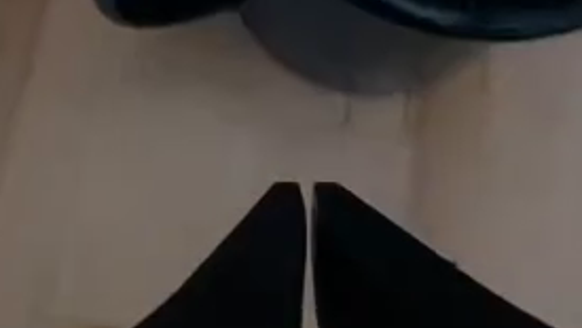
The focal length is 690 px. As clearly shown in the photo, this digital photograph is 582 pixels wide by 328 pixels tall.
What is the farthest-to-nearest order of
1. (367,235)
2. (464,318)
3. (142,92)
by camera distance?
(142,92) > (367,235) > (464,318)

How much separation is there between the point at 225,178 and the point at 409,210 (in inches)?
2.11

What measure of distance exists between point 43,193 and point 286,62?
0.078m

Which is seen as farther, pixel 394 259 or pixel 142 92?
pixel 142 92

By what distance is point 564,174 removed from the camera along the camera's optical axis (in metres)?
0.208

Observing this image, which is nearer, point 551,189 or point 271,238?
point 271,238

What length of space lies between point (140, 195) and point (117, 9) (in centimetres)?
6.2

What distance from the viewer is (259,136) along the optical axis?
197 millimetres

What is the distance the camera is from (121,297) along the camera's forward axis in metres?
0.187

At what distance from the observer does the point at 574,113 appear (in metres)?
0.211

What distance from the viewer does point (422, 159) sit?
0.665 feet

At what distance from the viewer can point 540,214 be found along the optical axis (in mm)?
206

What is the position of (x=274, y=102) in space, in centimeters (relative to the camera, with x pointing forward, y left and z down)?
(19.8, 0.5, -1.8)

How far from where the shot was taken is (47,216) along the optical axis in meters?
0.187

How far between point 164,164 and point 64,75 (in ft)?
0.125

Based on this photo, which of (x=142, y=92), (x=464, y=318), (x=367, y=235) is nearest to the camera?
(x=464, y=318)

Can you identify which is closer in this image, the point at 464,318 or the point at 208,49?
the point at 464,318

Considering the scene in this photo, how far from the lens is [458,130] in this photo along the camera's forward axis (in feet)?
0.673

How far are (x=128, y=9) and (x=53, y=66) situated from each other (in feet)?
0.181

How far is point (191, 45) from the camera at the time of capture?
19.6cm

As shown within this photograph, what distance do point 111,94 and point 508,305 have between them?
0.478ft

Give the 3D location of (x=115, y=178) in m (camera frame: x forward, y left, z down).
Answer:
(0.190, 0.049, 0.004)

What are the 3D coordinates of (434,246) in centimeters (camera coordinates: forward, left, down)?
(20.1, -4.1, 2.3)
